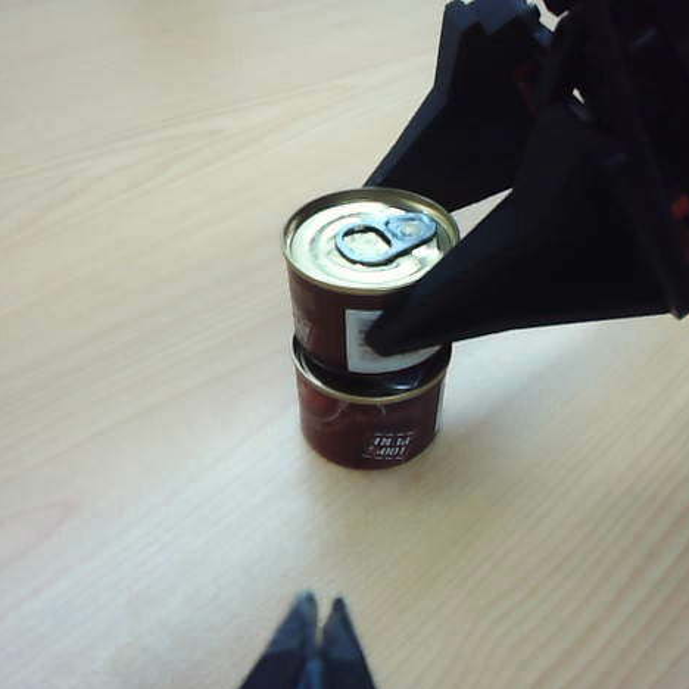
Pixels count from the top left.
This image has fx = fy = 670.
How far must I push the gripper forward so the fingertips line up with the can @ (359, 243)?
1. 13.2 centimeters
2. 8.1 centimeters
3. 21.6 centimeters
1
